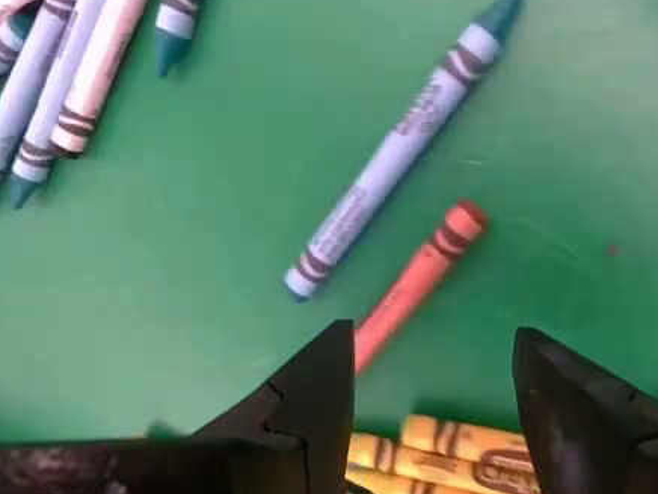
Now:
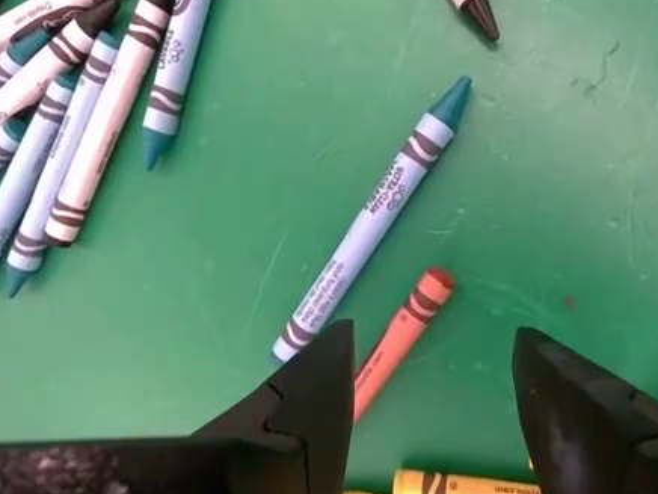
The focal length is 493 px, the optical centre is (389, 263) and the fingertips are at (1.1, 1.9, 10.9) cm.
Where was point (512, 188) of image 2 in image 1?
[559, 116]
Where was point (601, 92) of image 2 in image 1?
out of view
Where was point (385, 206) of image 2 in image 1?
[418, 128]
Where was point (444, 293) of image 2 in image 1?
[474, 229]
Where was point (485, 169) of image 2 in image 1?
[529, 95]
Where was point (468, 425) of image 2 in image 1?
[487, 374]
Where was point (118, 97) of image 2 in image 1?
out of view
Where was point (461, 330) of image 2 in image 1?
[489, 272]
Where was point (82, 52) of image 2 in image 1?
out of view
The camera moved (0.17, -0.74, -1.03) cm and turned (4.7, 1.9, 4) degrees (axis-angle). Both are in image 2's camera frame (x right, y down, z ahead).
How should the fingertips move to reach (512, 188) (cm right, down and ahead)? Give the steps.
Match in image 1: (559, 116)
Lens distortion: small
Without the rotation = (559, 116) rotated by (-4.7, -1.9, -4) degrees = (529, 150)
Disparity in y = 150 - 188 = -38 px
Pixels from centre = 150 - 263 = -113 px
Depth = (focal length * move down - pixels from centre * move ahead) / disparity = (493 * (-0.74) - (-113) * (-1.03)) / (-38) = (-364.82 - 116.39) / (-38) = -481.21 / (-38) = 12.7 cm
Right of the camera = (x - centre x) * depth / focal length = (512 - 389) * 12.7 / 493 = 3.2 cm
Down from the camera = (y - centre y) * depth / focal length = (188 - 263) * 12.7 / 493 = -1.9 cm
From the fingertips = (right, down, depth) - fingertips = (3.2, -1.9, 12.7) - (1.1, 1.9, 10.9) = (2.1, -3.8, 1.8) cm
If I closed now, would that point be between the fingertips? no
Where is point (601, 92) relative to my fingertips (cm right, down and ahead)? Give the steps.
Match in image 1: out of view, so can't triangulate
Estimated depth ≈ 12.0 cm
Right of the camera = (x - centre x) * depth / focal length = (601 - 389) * 12.0 / 493 = 5.2 cm
Down from the camera = (y - centre y) * depth / focal length = (92 - 263) * 12.0 / 493 = -4.2 cm
From the fingertips = (right, down, depth) - fingertips = (5.2, -4.2, 12.0) - (1.1, 1.9, 10.9) = (4.1, -6.1, 1.1) cm
If I closed now, would that point be between the fingertips? no
